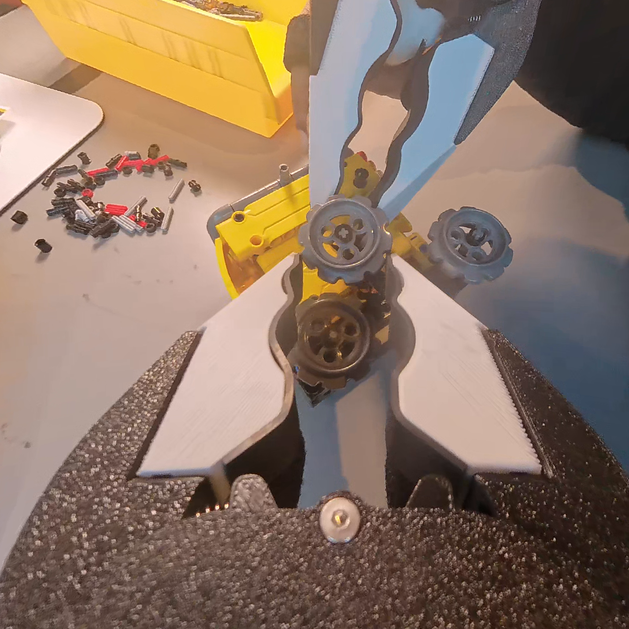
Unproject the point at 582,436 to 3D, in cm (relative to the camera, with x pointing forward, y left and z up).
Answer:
(6.5, -5.2, -2.3)

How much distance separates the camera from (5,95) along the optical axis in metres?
0.373

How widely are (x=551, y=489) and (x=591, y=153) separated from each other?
0.405 meters

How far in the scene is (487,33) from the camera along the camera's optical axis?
5.29 inches

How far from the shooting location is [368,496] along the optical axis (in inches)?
8.21

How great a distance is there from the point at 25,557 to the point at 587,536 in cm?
8.3

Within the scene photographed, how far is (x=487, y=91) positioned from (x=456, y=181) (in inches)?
7.14

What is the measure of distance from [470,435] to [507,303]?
0.225 metres

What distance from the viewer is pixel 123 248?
0.958 feet

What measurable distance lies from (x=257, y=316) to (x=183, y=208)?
244 mm

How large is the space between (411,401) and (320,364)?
6.9 cm

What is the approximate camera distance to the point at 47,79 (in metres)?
0.391

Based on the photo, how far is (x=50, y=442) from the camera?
23.2cm

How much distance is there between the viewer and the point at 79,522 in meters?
0.061

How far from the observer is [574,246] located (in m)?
0.275

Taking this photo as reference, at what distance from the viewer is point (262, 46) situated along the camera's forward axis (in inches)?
16.11

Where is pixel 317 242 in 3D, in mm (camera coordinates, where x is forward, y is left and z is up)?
(148, -2, 31)

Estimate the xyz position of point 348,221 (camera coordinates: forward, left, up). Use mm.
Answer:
(153, -16, 41)
